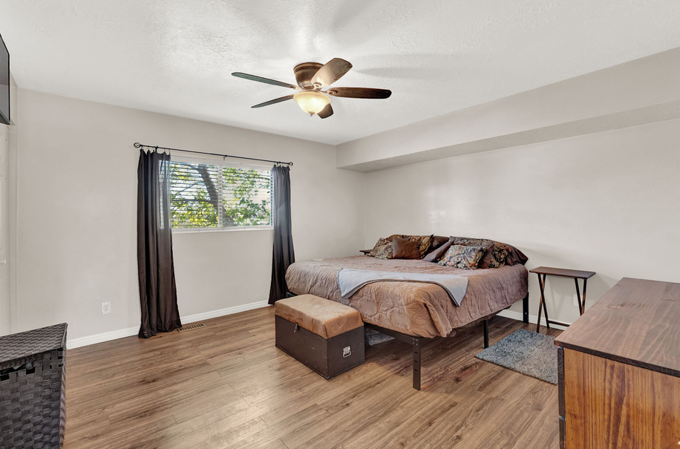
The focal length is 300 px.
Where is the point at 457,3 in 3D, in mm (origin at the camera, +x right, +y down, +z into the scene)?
(687, -1298, 1759)

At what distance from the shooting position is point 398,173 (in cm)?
520

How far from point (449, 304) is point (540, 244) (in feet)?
6.16

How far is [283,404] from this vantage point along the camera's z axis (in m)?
2.13

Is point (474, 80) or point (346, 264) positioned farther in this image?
point (346, 264)

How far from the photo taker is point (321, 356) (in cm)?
249

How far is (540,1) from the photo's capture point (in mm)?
1753

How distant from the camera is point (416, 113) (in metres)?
3.65

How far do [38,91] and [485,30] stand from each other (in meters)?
3.98

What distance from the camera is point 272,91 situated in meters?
2.93

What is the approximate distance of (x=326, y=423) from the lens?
6.36 ft

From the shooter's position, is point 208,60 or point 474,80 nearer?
point 208,60

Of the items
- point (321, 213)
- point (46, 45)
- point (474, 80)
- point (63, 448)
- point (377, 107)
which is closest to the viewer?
point (63, 448)

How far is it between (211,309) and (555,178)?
14.6 feet

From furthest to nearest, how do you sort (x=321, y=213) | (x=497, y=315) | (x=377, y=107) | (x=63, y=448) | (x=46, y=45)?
1. (x=321, y=213)
2. (x=497, y=315)
3. (x=377, y=107)
4. (x=46, y=45)
5. (x=63, y=448)

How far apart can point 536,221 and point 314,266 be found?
8.88 ft

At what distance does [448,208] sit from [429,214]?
0.33m

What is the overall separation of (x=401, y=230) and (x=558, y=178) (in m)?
2.28

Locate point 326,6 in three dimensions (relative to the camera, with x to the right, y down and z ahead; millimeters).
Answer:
(-82, -1283, 1741)

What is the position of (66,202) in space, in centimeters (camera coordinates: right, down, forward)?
(-275, -22, 296)

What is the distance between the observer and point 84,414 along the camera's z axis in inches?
79.2

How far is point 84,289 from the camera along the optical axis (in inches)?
121

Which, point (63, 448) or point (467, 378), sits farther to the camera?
point (467, 378)
